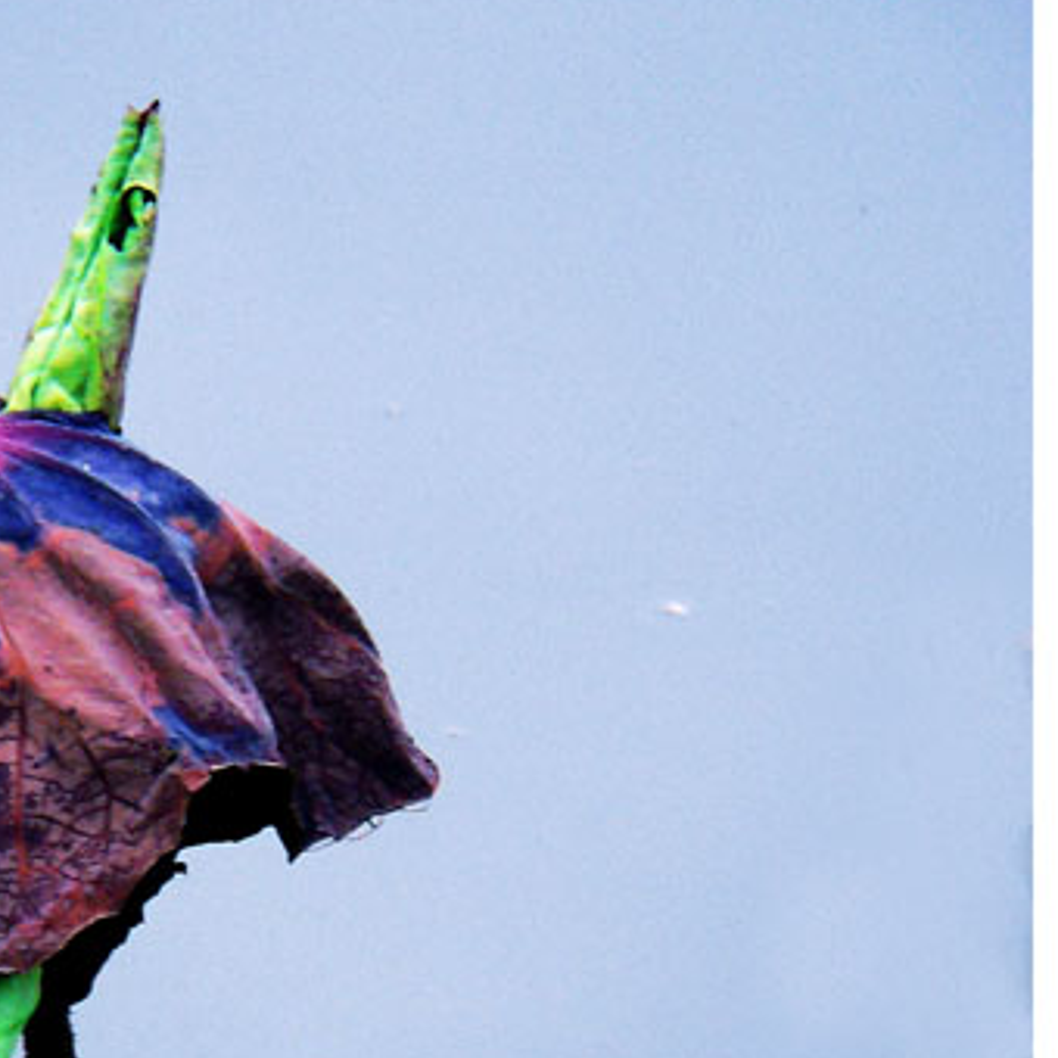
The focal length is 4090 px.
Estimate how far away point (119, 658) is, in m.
0.918
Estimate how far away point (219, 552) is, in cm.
95.6
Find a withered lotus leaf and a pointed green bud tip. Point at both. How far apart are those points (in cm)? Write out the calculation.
Withered lotus leaf: pixel (20, 720), depth ≈ 91.2 cm
Pointed green bud tip: pixel (98, 287), depth ≈ 96.9 cm
Difference in the image plane ≈ 10.7 cm
Depth difference = 96.9 − 91.2 = 5.7 cm
Straight-line distance = √(difference in the image plane² + depth difference²) = √(10.7² + 5.7²) = 12.1 cm
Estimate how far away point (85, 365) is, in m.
0.970
